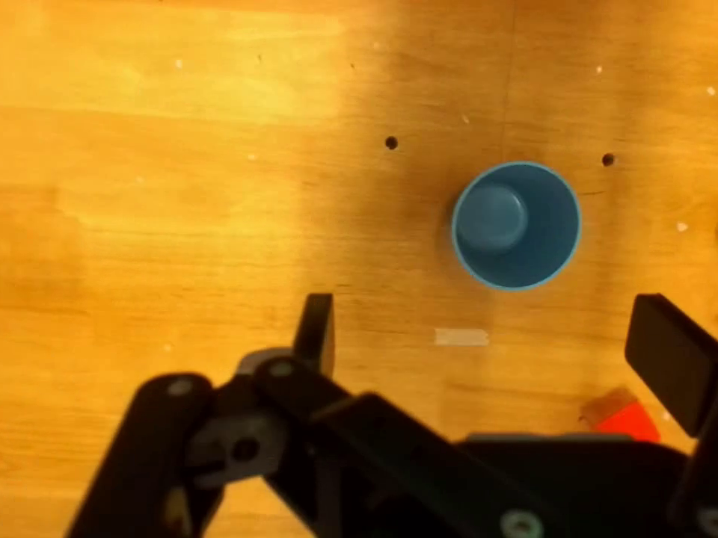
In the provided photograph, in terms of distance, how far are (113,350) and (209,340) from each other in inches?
2.98

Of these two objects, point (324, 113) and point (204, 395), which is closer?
point (204, 395)

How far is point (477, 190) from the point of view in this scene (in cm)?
40.6

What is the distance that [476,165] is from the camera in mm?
406

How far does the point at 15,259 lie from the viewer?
1.433 feet

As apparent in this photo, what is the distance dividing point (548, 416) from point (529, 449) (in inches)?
14.39

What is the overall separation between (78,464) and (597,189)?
46.2 cm

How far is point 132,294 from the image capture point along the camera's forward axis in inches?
17.10

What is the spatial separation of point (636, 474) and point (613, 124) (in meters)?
0.37

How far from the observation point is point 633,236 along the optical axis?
40.5 cm

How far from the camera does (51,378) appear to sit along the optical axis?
0.45 meters

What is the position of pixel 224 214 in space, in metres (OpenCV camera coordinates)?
(-0.101, -0.042, 0.422)

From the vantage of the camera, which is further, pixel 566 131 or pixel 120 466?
pixel 566 131

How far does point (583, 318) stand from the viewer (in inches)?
16.32

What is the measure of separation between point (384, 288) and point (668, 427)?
250mm

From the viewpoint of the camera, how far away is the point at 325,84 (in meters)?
0.41

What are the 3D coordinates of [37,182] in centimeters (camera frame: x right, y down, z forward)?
(-24.2, -6.5, 42.8)

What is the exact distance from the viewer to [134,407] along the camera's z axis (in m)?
0.10

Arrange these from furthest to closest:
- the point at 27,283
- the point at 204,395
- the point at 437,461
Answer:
1. the point at 27,283
2. the point at 204,395
3. the point at 437,461

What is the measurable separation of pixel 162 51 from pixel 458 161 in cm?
23.2

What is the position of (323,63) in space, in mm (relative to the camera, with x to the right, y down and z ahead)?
(-26, -151, 404)

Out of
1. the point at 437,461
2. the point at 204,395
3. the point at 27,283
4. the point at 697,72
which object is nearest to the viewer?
the point at 437,461
